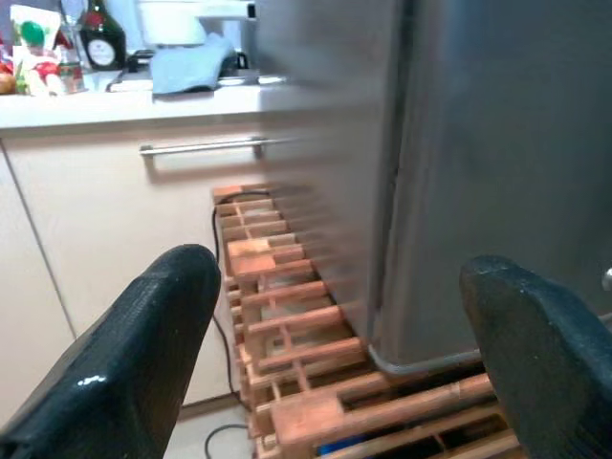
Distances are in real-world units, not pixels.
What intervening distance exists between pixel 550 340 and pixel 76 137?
2.046 ft

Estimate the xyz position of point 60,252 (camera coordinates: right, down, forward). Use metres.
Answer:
(-0.399, 0.039, 0.622)

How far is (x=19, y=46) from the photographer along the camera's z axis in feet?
2.06

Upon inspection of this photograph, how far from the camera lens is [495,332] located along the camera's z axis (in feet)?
0.28

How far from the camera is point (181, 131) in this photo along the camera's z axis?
58.2 centimetres

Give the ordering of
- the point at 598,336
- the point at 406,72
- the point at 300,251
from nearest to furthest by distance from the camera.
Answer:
the point at 598,336
the point at 406,72
the point at 300,251

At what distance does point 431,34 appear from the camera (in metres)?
0.20

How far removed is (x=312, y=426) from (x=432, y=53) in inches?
9.96

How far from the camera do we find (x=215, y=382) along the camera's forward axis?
0.87 metres

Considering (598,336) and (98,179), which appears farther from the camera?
(98,179)

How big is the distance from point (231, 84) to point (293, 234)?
295 mm

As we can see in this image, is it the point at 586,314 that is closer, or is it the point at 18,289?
the point at 586,314

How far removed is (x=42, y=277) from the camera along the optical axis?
24.91 inches

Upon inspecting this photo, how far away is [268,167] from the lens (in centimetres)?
62.1

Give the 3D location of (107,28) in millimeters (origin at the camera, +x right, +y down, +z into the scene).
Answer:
(-410, -408, 787)

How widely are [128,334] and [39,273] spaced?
0.70 metres

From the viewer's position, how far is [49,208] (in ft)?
1.92

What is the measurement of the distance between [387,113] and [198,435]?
2.930 ft

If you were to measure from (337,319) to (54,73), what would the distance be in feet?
1.97

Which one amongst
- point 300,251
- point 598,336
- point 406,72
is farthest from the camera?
point 300,251

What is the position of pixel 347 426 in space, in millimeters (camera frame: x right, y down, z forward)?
(28, 143, 281)

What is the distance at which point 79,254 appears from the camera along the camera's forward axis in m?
0.63

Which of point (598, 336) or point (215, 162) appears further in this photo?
point (215, 162)
